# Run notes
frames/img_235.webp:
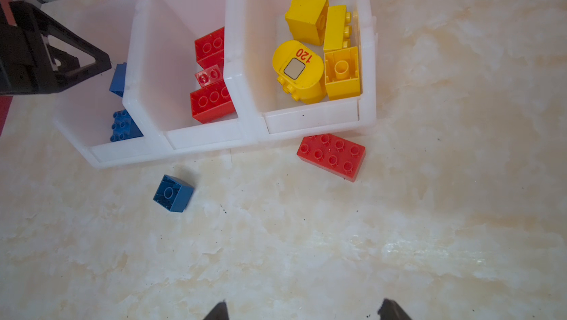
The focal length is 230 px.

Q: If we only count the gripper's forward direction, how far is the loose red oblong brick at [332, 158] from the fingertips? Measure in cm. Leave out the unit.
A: 15.3
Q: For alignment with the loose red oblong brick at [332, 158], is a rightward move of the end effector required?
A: Yes.
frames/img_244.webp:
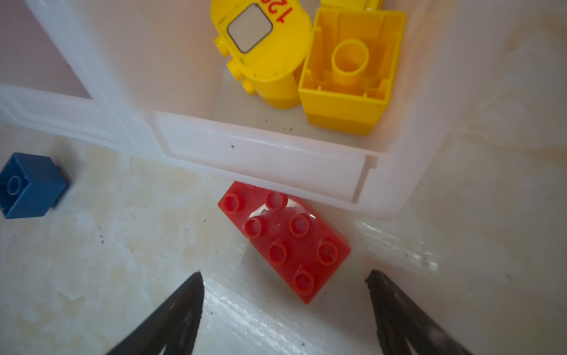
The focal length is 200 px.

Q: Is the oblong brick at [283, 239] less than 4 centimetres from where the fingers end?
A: Yes.
